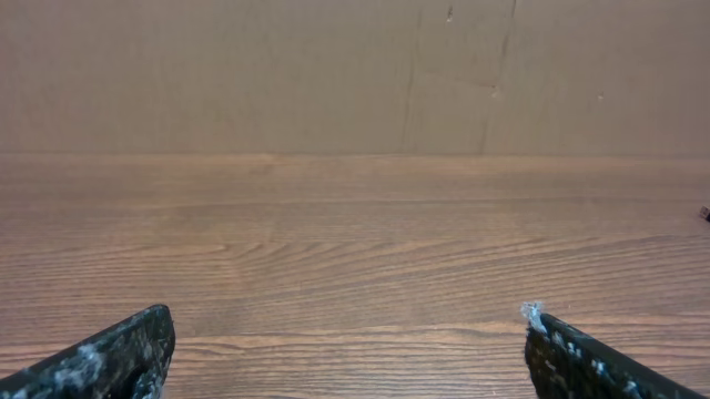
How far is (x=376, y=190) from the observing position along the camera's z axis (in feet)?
1.688

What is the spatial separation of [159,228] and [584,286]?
18.25 inches

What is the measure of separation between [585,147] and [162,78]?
0.741 m

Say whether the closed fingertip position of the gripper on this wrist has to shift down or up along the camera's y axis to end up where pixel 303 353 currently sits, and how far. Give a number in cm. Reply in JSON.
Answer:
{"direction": "down", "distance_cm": 8.6}

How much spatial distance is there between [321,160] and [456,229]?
0.262 metres

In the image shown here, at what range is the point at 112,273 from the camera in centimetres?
34.8

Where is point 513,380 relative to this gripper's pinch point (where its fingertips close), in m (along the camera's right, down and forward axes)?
(0.119, 0.102, 0.174)

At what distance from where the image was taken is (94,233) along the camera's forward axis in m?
0.402

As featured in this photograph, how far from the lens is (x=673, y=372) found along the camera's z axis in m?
0.281

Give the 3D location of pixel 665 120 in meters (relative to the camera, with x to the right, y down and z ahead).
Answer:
(0.572, -0.148, 0.660)

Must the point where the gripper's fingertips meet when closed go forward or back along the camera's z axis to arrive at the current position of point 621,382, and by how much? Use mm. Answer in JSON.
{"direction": "back", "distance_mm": 31}

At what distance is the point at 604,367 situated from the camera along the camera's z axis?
6.8 cm

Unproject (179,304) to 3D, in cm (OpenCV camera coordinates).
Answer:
(-15.8, 9.3, 31.9)

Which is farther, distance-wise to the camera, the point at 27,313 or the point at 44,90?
the point at 44,90

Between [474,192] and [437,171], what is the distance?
7.7 centimetres

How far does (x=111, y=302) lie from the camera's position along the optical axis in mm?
318

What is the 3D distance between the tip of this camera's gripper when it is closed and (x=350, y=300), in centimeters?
24.4

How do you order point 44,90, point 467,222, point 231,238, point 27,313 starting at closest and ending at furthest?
point 27,313
point 231,238
point 467,222
point 44,90

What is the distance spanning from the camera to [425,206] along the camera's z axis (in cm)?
48.1

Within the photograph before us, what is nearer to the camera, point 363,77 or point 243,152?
point 363,77

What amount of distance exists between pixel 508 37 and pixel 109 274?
0.618 metres

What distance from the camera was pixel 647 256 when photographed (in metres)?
0.408

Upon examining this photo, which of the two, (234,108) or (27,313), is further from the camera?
(234,108)

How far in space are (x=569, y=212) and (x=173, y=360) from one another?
49.0cm

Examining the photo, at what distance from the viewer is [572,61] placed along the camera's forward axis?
58.9 cm

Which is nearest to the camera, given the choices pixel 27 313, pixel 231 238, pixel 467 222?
pixel 27 313

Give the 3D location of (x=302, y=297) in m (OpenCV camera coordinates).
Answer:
(-0.050, 0.090, 0.333)
